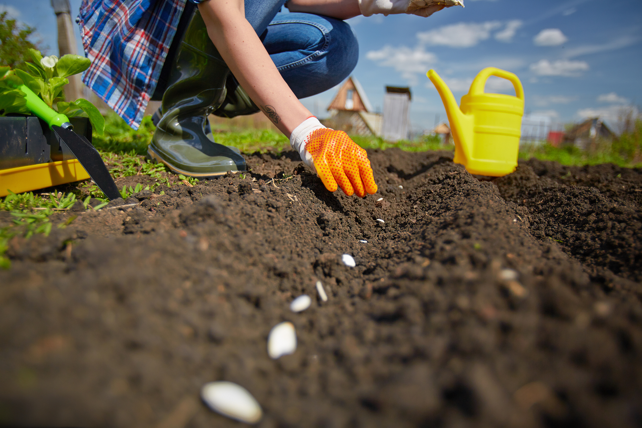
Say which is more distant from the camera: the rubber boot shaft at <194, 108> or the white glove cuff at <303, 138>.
the rubber boot shaft
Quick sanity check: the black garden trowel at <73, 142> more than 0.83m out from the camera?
no
